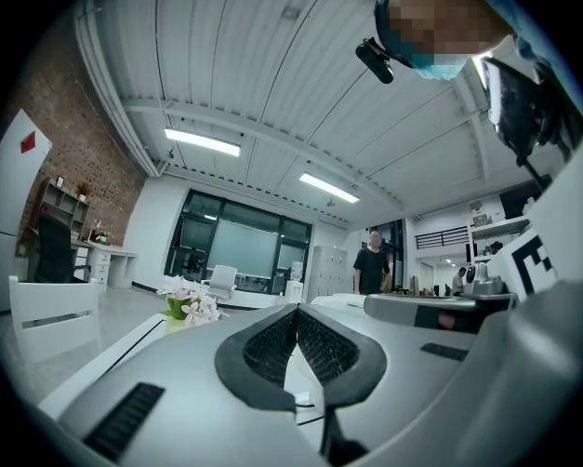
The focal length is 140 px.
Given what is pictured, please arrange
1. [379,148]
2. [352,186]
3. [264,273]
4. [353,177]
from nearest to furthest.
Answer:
[379,148] → [353,177] → [352,186] → [264,273]

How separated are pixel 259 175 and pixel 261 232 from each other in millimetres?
1485

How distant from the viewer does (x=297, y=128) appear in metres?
1.661

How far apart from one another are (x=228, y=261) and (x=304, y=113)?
10.807ft

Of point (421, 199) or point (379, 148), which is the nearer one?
point (379, 148)

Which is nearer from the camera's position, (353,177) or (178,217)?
(353,177)

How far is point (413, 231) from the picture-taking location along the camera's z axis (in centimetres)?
654.4

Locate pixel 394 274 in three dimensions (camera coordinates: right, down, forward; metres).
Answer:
(4.929, 1.981, 5.650)

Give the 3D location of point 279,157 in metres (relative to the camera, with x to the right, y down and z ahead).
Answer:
(-0.214, -1.317, 2.266)

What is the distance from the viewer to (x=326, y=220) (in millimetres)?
4133

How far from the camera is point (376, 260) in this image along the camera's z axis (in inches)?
68.40

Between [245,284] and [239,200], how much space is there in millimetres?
2137

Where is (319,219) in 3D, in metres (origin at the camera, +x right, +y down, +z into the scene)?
(0.818, -0.425, 4.057)

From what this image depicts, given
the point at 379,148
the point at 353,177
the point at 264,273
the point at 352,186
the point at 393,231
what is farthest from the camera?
the point at 393,231

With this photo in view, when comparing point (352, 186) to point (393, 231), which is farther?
point (393, 231)

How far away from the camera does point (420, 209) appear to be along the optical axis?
240.2 centimetres

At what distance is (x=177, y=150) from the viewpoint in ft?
7.099

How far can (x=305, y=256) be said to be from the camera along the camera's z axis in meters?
4.027

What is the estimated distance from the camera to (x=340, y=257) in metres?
3.590

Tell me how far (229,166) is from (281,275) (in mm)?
2926

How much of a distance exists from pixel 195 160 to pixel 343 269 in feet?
14.459

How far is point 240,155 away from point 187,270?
9.053ft

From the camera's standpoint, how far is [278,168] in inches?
100.37
